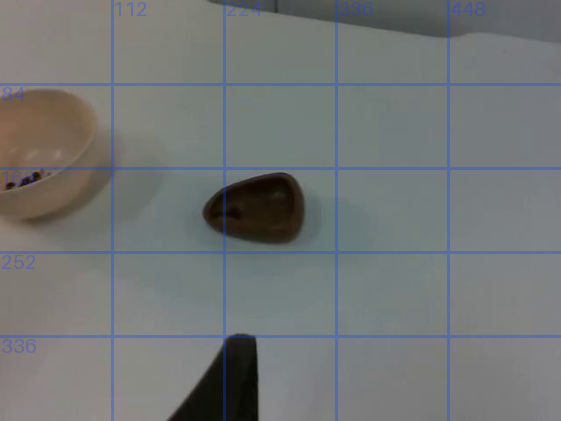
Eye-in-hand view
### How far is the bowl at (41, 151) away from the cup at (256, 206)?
Roughly 9.8 inches

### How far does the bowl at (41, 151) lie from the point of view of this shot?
Roughly 22.7 inches

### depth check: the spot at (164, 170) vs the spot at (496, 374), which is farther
The spot at (164, 170)

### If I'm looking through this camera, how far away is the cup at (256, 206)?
Roughly 20.2 inches

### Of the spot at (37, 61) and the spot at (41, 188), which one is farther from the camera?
The spot at (37, 61)

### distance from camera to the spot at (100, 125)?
Roughly 24.5 inches

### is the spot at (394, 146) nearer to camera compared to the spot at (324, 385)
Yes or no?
No

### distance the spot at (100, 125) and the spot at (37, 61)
Roughly 7.0 inches

